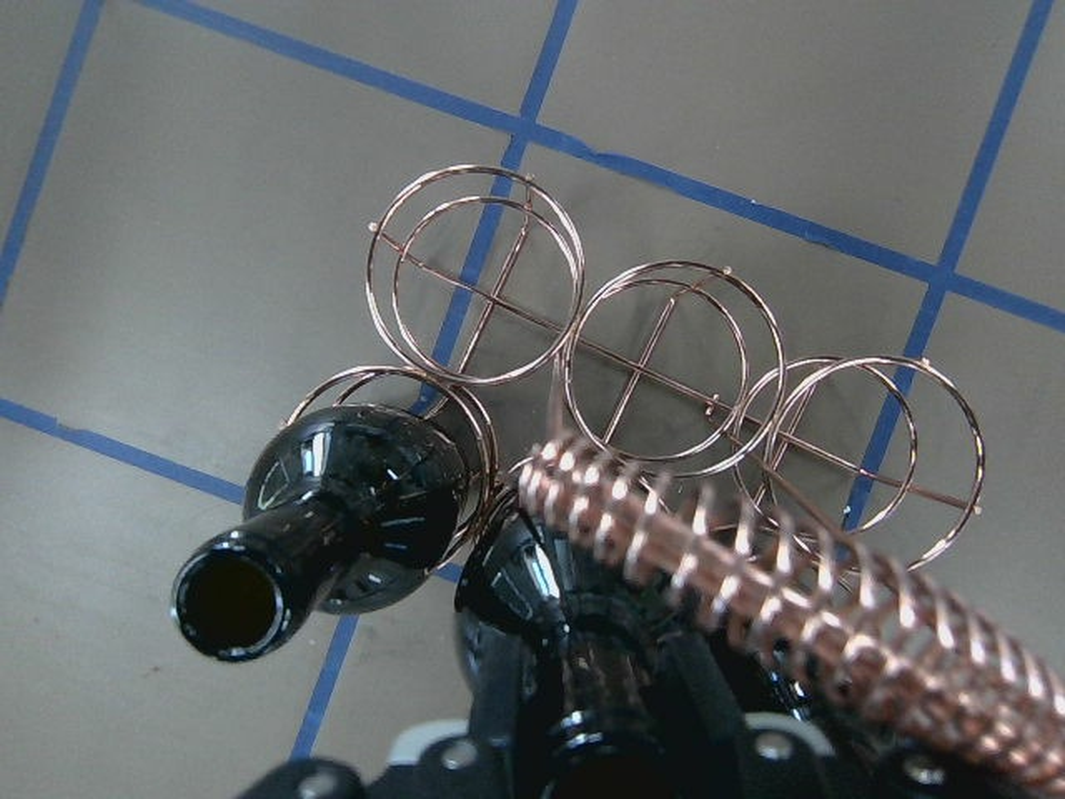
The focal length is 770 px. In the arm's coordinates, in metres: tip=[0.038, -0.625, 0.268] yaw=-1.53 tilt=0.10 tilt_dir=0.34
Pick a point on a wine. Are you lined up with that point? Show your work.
Wine: at (541, 590)
Where the gripper would land: (594, 683)
Error right in the image ≈ -0.012 m
Error up in the image ≈ 0.011 m
Image right, in the arm's axes = (cos(yaw), sin(yaw)) = (cos(-1.53), sin(-1.53)) = (0.041, -0.999)
Image up, in the arm's axes = (-sin(yaw), cos(yaw)) = (0.999, 0.041)
Move = error right × image right + error up × image up = -0.012 × (0.041, -0.999) + 0.011 × (0.999, 0.041) = (0.010, 0.012) m
New position = tip + move = (0.038, -0.625) + (0.010, 0.012) = (0.048, -0.613) m
Distance to move = √(0.010² + 0.012²) = 0.016 m
Lined up (within 0.02 m)? 0.016 < 0.02, so yes
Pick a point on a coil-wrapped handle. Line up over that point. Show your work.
Coil-wrapped handle: at (782, 618)
Where the gripper would land: (594, 683)
Error right in the image ≈ 0.040 m
Error up in the image ≈ 0.012 m
Image right, in the arm's axes = (cos(yaw), sin(yaw)) = (cos(-1.53), sin(-1.53)) = (0.041, -0.999)
Image up, in the arm's axes = (-sin(yaw), cos(yaw)) = (0.999, 0.041)
Move = error right × image right + error up × image up = 0.040 × (0.041, -0.999) + 0.012 × (0.999, 0.041) = (0.014, -0.039) m
New position = tip + move = (0.038, -0.625) + (0.014, -0.039) = (0.052, -0.664) m
Distance to move = √(0.014² + (-0.039)²) = 0.041 m
Lined up to begin with (within 0.02 m)? 0.041 ≥ 0.02, so no
